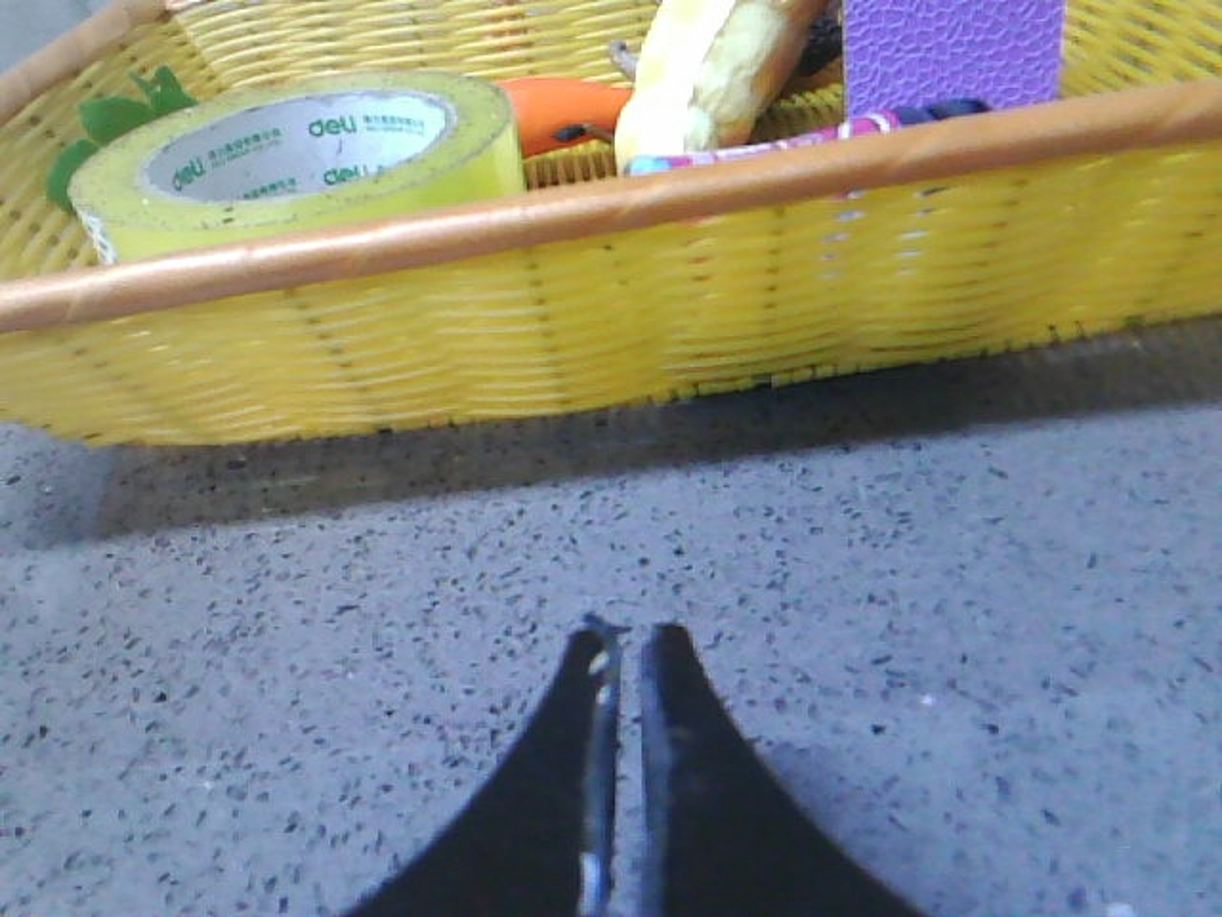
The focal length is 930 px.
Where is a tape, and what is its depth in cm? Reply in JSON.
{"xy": [319, 151], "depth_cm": 28.9}
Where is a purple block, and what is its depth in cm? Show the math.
Position in the image: (913, 52)
Endpoints: (844, 58), (1060, 58)
Apparent size = 1060 − 844 = 216 px
Physical size ≈ 6.1 cm
Depth = focal length × physical size ÷ apparent size = 930 × 6.1 ÷ 216 = 26.3 cm
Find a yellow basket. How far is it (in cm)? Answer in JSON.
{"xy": [1058, 220], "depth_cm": 17.6}
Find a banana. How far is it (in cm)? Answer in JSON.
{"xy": [718, 58], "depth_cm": 28.6}
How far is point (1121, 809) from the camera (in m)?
0.14
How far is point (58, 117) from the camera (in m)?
0.30
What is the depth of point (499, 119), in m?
0.24
